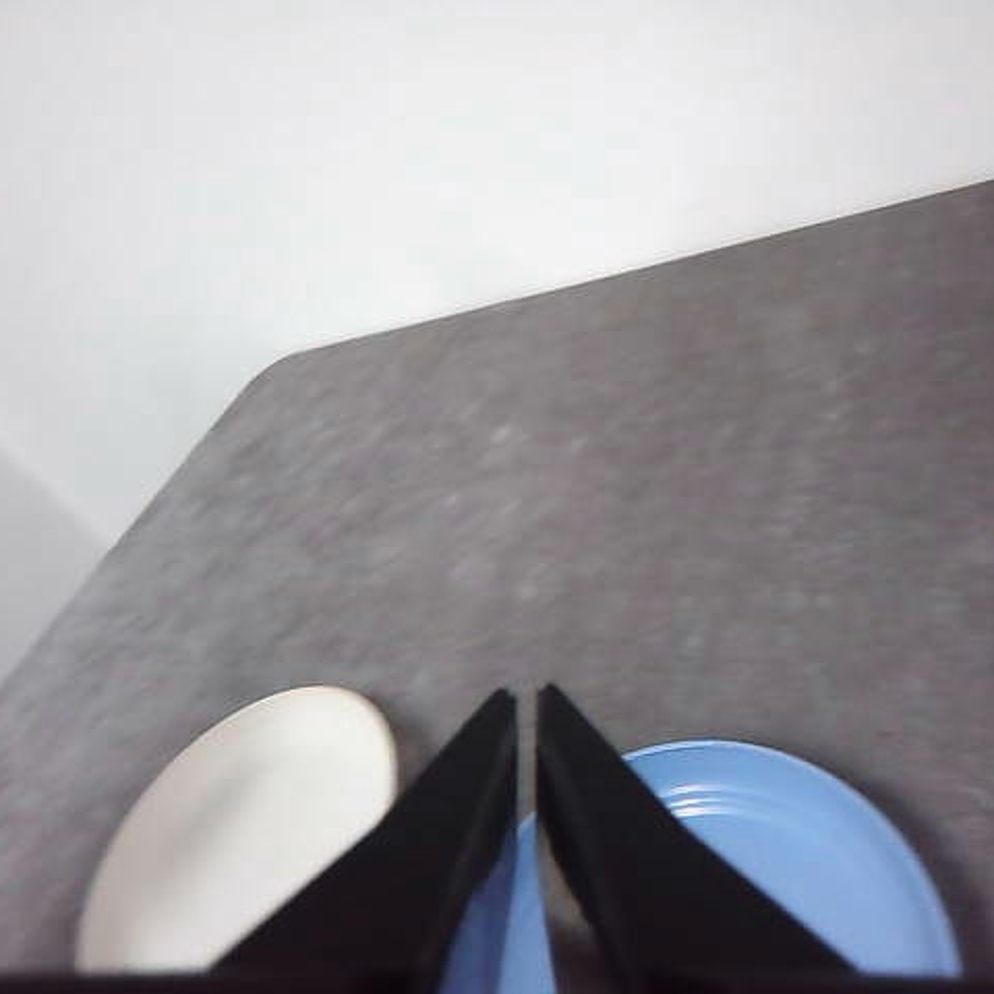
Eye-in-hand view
finger alignment to the blue plate at (775, 858) (cm) = 10.2 to the right, then 20.2 down
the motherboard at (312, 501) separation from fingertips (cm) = Motherboard not found.
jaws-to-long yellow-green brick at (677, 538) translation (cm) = No long yellow-green brick in view.
